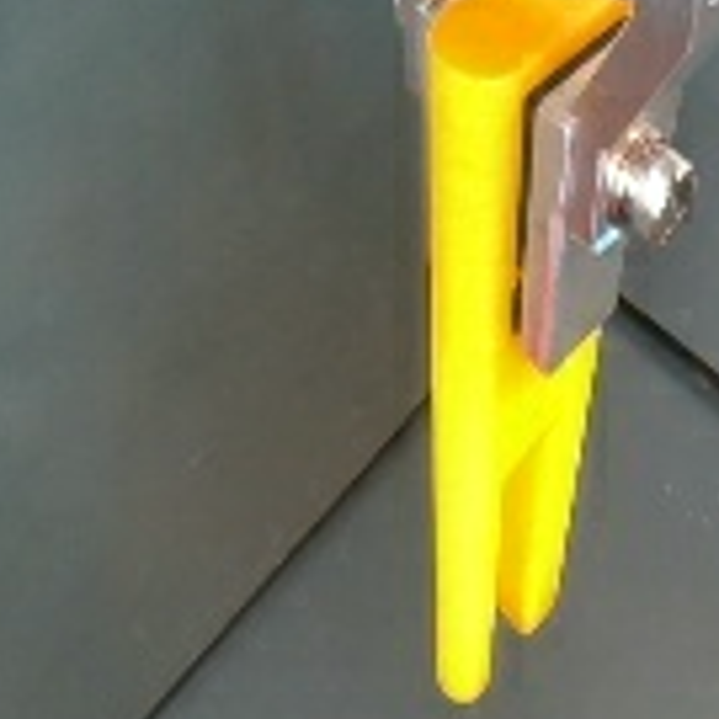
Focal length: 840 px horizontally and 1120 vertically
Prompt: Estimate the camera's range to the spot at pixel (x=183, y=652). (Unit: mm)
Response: I'd say 348 mm.

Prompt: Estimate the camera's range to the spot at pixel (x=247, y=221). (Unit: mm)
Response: I'd say 365 mm.

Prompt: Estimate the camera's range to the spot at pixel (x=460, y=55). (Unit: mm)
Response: I'd say 118 mm.

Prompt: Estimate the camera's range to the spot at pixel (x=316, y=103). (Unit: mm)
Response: I'd say 383 mm.

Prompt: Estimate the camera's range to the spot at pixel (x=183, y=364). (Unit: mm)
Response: I'd say 351 mm.

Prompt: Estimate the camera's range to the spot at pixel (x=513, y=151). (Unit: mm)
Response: I'd say 122 mm.

